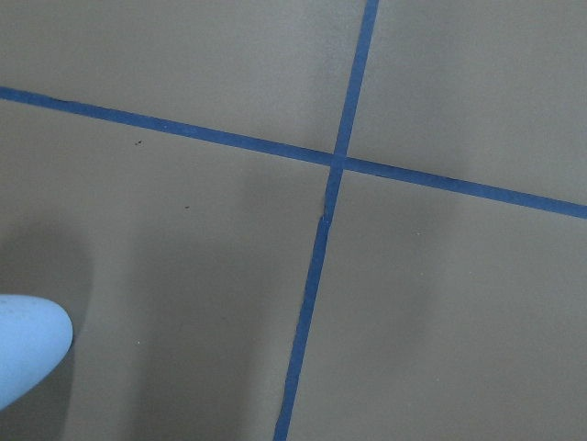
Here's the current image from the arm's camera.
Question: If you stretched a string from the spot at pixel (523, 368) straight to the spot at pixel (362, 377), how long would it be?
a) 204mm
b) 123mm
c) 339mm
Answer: b

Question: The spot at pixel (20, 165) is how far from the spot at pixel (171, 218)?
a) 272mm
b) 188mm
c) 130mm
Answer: c

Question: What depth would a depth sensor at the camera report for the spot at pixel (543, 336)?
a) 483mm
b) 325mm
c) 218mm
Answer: b

